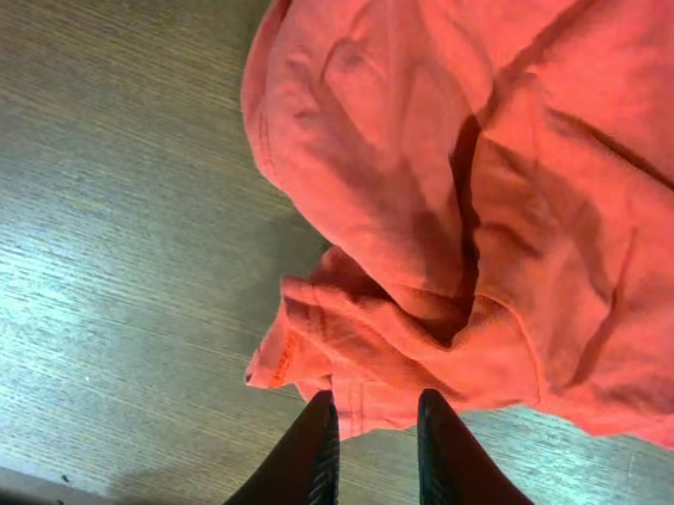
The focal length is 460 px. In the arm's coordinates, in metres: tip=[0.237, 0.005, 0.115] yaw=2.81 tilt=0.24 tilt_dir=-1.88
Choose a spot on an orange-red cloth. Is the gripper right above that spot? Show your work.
Orange-red cloth: at (546, 156)
Where the gripper would land: (381, 288)
Gap right in the picture ≈ 0.068 m
Gap up in the picture ≈ 0.053 m
Picture right, in the arm's axes = (cos(yaw), sin(yaw)) = (cos(2.81), sin(2.81)) = (-0.946, 0.326)
Picture up, in the arm's axes = (-sin(yaw), cos(yaw)) = (-0.326, -0.946)
Move = gap right × picture right + gap up × picture up = 0.068 × (-0.946, 0.326) + 0.053 × (-0.326, -0.946) = (-0.082, -0.028) m
Target = tip + move = (0.237, 0.005) + (-0.082, -0.028) = (0.155, -0.023) m
Length of the move = √((-0.082)² + (-0.028)²) = 0.087 m
Lined up (within 0.02 m)? 0.087 ≥ 0.02, so no
